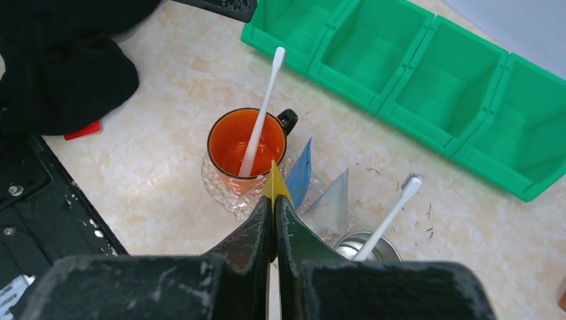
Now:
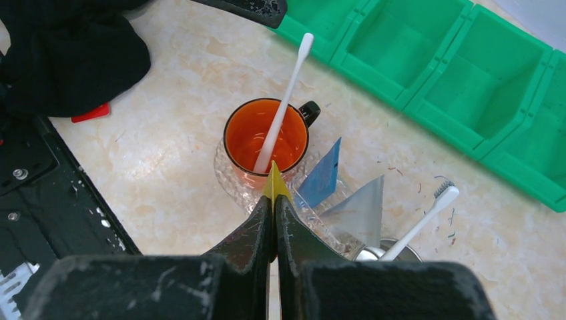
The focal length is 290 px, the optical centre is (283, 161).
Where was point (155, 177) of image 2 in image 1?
[145, 188]
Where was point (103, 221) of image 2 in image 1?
[96, 231]
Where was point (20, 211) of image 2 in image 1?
[15, 226]
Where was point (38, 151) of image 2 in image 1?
[32, 168]
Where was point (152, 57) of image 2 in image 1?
[140, 76]
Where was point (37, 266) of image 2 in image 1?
[33, 278]
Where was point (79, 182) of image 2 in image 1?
[73, 196]
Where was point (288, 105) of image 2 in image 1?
[267, 113]
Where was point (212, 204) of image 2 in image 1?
[201, 210]
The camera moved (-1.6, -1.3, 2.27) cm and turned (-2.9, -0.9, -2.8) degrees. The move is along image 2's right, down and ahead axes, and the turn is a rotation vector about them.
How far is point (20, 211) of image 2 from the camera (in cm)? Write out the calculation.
In image 1: (15, 226)
Lens distortion: small
Corrected for the turn = (15, 226) rotated by (2.9, 0.9, 2.8) degrees = (23, 197)
Shift in y = 197 − 211 = -14 px
Pixels from centre = 197 − 161 = 36 px
Depth = (focal length × move down − pixels from centre × move ahead) ÷ shift = (290 × (-1.3) − 36 × 2.27) ÷ (-14) = (-377 − 81.72) ÷ (-14) = -458.72 ÷ (-14) = 32.8 cm
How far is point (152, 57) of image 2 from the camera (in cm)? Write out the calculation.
In image 1: (140, 76)
Lens distortion: small
Corrected for the turn = (140, 76) rotated by (2.9, 0.9, 2.8) degrees = (148, 54)
Shift in x = 148 − 152 = -4 px, too small to triangulate
Estimated depth ≈ 41.8 cm
